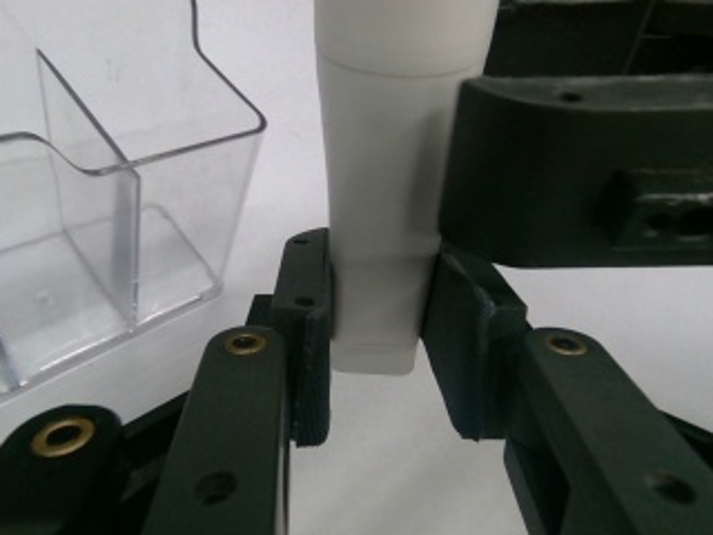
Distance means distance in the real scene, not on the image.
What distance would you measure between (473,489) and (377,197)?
0.160 metres

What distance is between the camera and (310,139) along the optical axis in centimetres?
29.4

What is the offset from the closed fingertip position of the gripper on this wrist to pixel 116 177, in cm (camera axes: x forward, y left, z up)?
(0.4, 6.5, 2.4)

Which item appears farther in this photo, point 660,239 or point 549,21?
point 549,21

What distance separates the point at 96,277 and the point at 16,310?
0.071ft

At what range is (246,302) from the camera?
208 mm

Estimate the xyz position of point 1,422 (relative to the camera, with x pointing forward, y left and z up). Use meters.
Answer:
(0.149, 0.113, -0.049)

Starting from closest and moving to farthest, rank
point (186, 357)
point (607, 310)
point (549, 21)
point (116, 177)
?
point (549, 21) → point (116, 177) → point (186, 357) → point (607, 310)

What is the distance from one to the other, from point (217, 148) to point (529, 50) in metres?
0.083

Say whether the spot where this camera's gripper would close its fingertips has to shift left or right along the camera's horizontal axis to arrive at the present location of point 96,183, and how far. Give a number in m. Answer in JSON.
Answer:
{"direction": "left", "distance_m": 0.069}

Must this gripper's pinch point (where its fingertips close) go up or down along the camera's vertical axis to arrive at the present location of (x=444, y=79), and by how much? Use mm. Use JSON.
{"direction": "up", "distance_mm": 26}

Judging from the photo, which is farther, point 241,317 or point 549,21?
point 241,317

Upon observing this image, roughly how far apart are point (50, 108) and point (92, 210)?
0.187 feet

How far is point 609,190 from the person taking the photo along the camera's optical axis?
0.196 feet

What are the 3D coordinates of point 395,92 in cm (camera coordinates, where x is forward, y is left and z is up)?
(6.2, -0.5, 2.3)

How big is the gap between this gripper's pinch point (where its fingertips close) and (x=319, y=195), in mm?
162

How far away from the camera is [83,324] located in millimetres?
153

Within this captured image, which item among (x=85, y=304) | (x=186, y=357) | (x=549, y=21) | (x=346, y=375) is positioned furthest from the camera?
(x=346, y=375)

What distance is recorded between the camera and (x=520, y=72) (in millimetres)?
92

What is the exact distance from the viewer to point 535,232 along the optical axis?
6.3 centimetres

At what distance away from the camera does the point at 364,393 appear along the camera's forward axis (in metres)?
0.201

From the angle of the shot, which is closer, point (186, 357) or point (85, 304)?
point (85, 304)

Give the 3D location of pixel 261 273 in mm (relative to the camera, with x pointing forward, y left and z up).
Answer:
(221, 43, -3)

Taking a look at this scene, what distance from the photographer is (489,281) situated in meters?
0.077

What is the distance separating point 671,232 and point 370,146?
1.60 inches

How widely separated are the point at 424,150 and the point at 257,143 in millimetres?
88

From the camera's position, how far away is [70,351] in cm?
16.0
